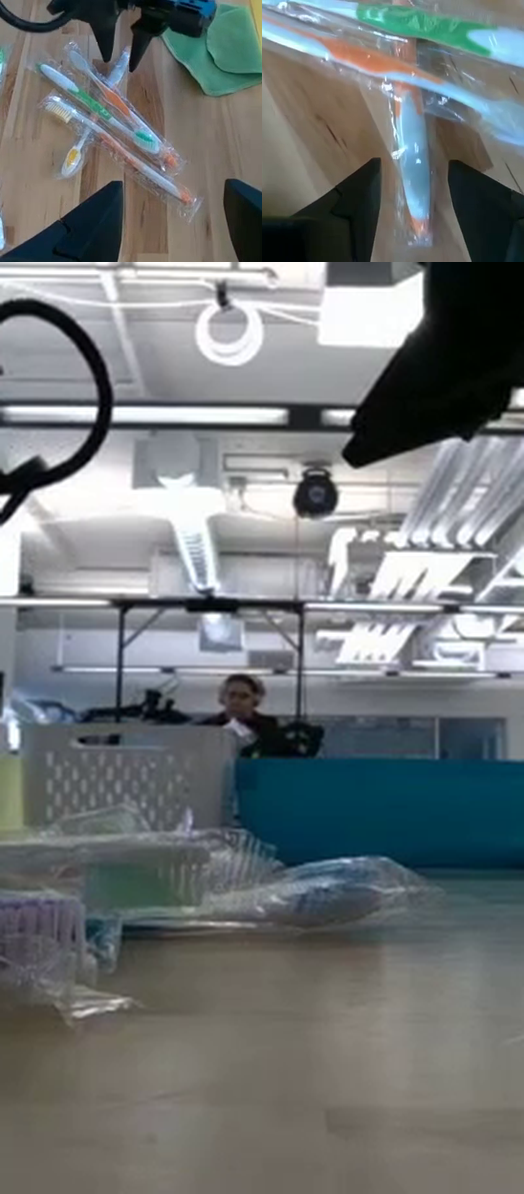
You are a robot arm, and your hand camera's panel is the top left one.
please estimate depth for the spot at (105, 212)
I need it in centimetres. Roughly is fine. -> About 8 centimetres.
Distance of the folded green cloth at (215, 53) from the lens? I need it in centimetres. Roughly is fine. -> About 39 centimetres.
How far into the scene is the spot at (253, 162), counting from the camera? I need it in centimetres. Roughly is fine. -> About 33 centimetres.
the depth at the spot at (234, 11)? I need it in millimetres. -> About 419 millimetres.
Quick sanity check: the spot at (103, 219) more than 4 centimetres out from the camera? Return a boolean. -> True
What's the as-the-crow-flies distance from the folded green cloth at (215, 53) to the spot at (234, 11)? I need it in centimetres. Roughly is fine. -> About 8 centimetres.
